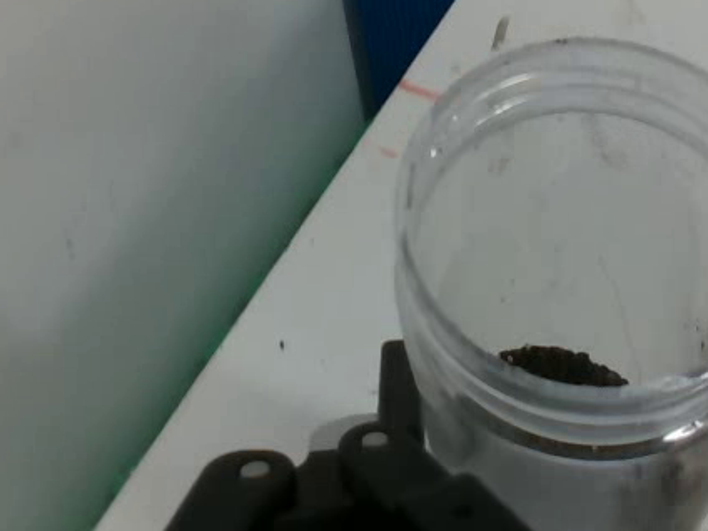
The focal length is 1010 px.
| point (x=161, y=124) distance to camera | 22.3 in. |
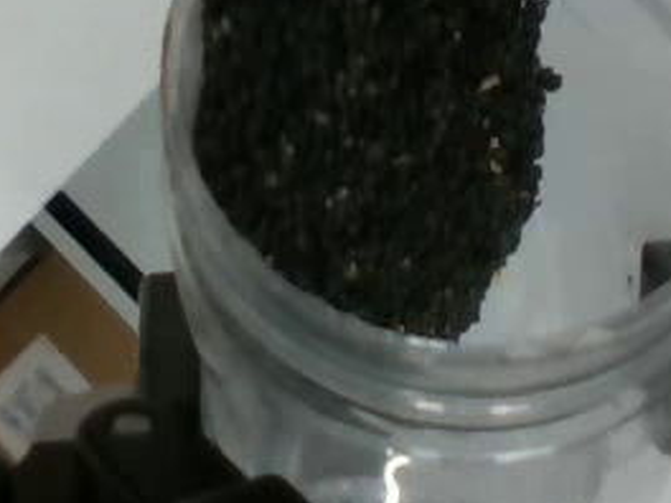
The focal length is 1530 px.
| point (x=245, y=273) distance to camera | 6.0 in. |
